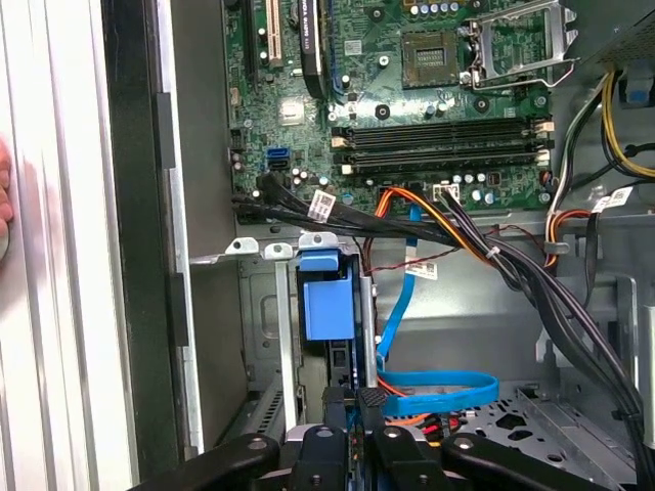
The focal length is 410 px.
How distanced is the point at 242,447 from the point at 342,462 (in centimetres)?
2.7

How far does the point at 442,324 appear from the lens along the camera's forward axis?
33.5cm

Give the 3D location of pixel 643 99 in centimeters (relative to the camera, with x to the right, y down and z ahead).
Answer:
(24.5, -11.6, 30.9)

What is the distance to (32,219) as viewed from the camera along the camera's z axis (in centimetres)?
35.8

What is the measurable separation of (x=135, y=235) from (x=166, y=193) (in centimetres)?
2.2

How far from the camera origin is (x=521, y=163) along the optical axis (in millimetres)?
306

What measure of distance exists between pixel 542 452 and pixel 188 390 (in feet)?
0.694

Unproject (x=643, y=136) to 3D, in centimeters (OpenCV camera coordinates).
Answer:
(24.6, -8.8, 31.1)

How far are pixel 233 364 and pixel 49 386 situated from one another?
195mm

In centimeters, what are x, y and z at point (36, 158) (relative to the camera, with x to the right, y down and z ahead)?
(-25.6, -8.2, 35.6)

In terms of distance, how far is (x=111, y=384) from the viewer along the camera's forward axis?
35.8cm

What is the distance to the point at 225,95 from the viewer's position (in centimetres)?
31.1

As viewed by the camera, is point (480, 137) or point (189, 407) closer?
point (189, 407)

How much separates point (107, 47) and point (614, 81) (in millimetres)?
322

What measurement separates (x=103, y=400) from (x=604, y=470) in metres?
0.375

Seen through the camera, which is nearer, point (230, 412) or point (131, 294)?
point (131, 294)

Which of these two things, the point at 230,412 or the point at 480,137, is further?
the point at 480,137

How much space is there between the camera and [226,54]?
0.319 meters

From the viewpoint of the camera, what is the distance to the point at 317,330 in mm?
181

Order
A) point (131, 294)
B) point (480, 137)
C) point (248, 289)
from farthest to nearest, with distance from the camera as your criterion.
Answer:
1. point (248, 289)
2. point (480, 137)
3. point (131, 294)

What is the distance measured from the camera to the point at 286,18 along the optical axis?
311 mm

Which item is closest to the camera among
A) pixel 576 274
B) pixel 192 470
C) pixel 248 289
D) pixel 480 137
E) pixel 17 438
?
pixel 192 470

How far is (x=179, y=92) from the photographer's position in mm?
177
